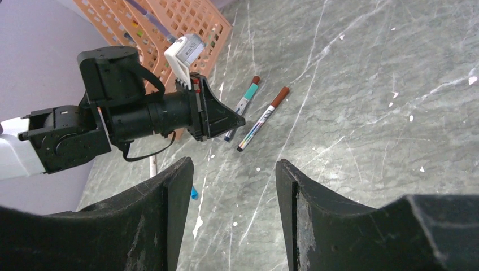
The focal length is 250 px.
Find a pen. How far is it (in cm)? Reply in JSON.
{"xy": [284, 90], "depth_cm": 43.2}
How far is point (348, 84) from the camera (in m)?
0.376
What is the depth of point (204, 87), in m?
0.368
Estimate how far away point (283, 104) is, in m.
0.432
